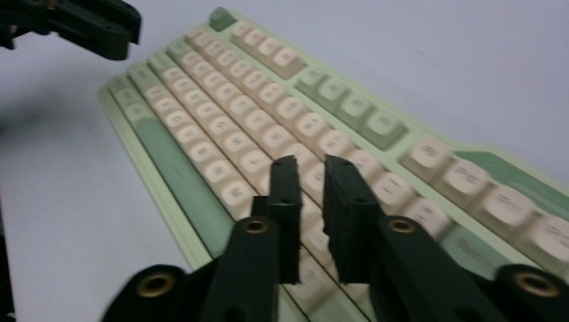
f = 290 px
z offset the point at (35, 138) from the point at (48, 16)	3 in
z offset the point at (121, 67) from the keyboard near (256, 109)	4 in
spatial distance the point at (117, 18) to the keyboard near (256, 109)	4 in
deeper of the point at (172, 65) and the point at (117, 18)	The point at (172, 65)
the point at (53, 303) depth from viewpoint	6 in
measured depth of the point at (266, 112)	7 in
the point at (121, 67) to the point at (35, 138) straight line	4 in
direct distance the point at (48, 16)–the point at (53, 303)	7 in
